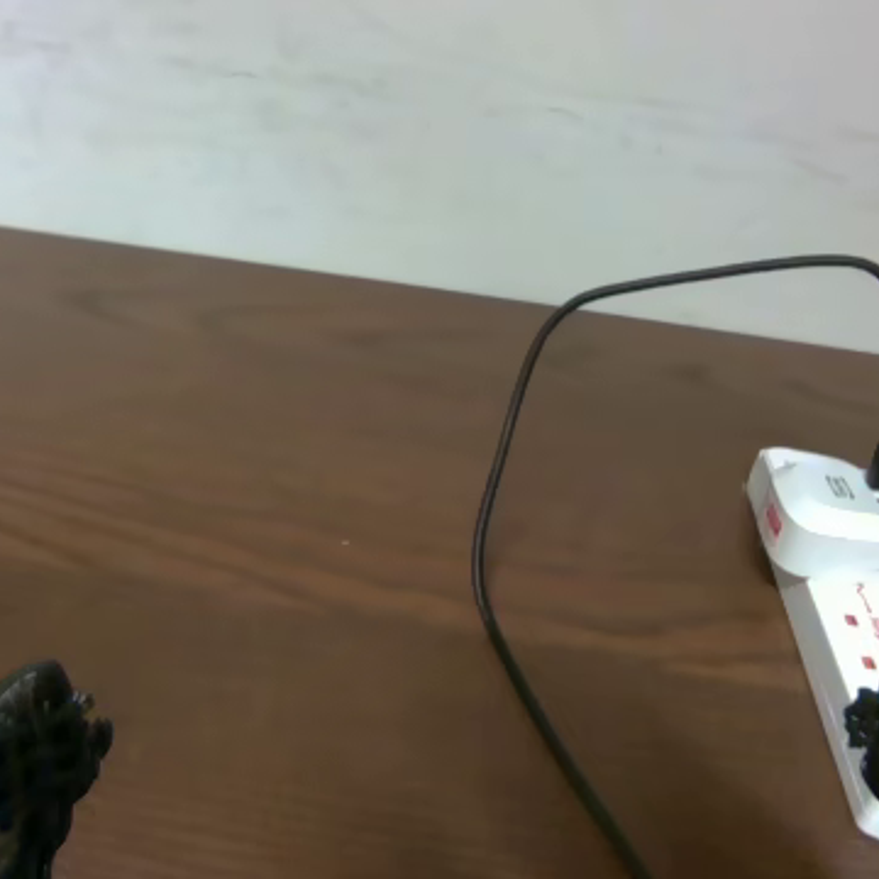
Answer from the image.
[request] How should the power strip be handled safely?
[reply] Hold it by its white plastic casing and keep metal fingertips away from the socket holes.
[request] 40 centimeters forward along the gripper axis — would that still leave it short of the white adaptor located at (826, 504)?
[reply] No
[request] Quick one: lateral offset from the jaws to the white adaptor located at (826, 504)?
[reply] Right by 15.7 centimeters
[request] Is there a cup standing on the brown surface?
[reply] No, there is no cup in view.
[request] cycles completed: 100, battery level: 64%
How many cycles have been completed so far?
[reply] 100 cycles
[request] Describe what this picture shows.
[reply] A dark cable loops across a brown wood-grain surface beside a white power strip with a plug in it, with a pale wall behind and black gripper parts at the lower edges.
